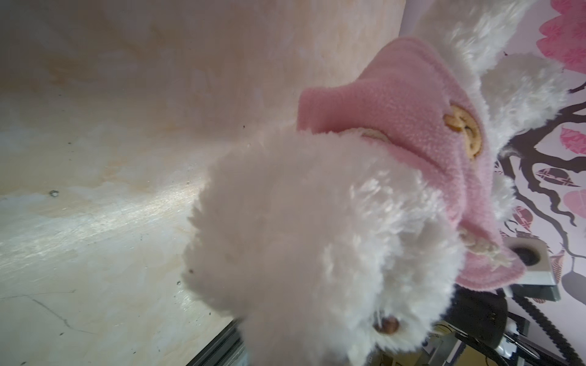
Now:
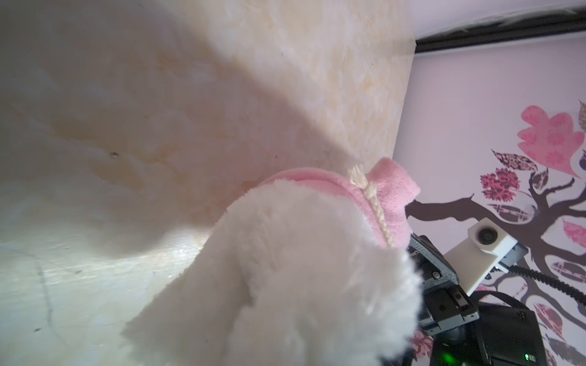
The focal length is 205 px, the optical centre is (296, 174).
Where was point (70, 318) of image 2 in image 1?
[85, 318]
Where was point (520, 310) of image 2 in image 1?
moved
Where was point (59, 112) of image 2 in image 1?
out of view
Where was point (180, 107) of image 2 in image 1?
[107, 117]
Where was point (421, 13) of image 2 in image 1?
out of view
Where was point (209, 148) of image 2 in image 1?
[160, 147]
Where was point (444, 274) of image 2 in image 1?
moved
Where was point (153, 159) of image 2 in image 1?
[99, 180]
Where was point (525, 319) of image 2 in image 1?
moved
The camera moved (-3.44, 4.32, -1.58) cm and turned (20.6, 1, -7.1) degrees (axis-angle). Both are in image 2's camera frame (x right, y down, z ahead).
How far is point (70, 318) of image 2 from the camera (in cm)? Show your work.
In image 1: (85, 318)
Lens distortion: small, but non-square pixels can throw off triangulation
Depth by eye ≈ 11.8 cm
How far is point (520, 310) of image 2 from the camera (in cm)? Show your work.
In image 1: it moved, so can't triangulate
Depth by eye ≈ 25.4 cm
